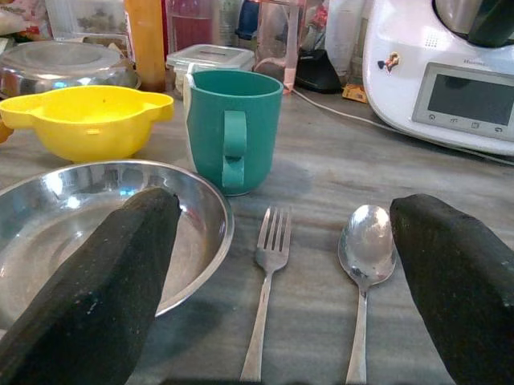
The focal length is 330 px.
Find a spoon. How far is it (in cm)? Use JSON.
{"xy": [366, 254], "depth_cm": 22.3}
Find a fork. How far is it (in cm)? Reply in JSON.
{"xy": [271, 254], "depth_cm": 23.0}
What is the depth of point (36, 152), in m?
0.322
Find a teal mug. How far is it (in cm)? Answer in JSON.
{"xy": [230, 106], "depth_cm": 23.3}
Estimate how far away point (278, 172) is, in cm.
33.5
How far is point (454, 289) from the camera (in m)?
0.070
